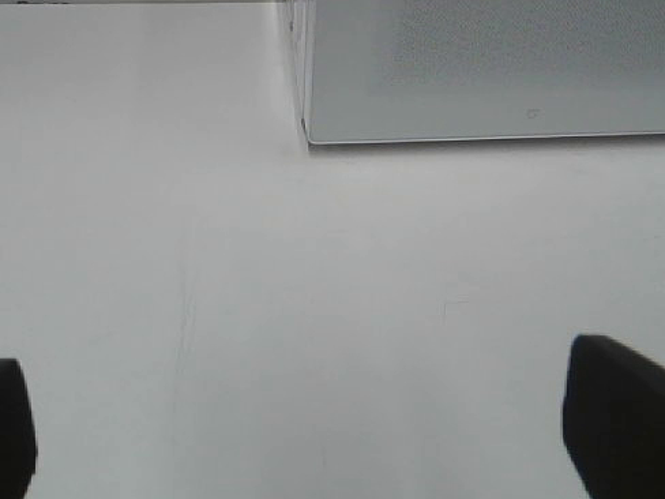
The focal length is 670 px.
Q1. Say whether pixel (327,468) is located less than 200 millimeters from the camera that shot this.
(A) No
(B) Yes
A1. A

Q2. Say the depth of the microwave near (523,36).
(A) 482 millimeters
(B) 331 millimeters
A2. A

Q3. the depth at pixel (429,29)?
(A) 467 millimeters
(B) 927 millimeters
A3. A

Q4. Now determine: pixel (431,126) or pixel (562,331), which is farther from the camera?
(A) pixel (431,126)
(B) pixel (562,331)
A4. A

